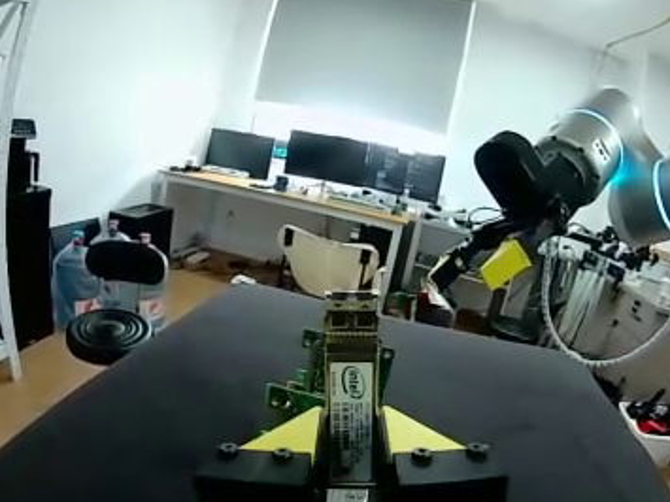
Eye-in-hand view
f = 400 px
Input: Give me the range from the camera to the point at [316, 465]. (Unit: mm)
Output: 87
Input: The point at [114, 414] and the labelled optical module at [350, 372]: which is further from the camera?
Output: point at [114, 414]
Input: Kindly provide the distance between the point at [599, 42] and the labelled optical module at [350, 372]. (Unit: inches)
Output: 143.7
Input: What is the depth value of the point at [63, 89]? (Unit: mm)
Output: 1660
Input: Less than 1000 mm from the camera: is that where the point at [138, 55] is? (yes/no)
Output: No
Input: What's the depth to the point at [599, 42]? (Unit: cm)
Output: 243.0
